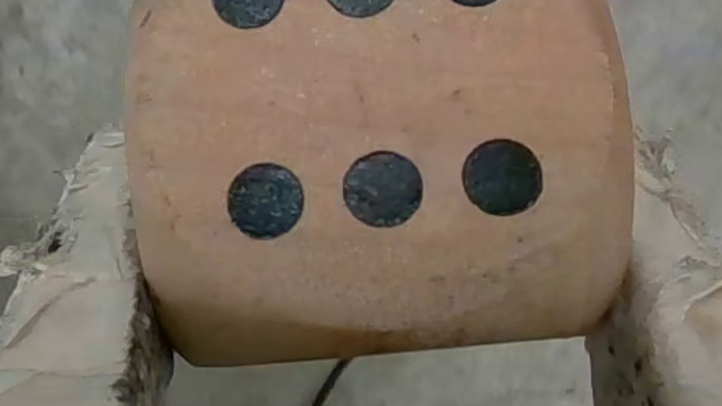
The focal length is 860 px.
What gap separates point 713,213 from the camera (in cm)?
55.3

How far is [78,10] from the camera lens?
536mm

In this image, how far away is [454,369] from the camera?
559 millimetres

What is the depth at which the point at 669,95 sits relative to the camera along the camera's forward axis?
1.791 ft

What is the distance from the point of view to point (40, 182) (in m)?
0.547
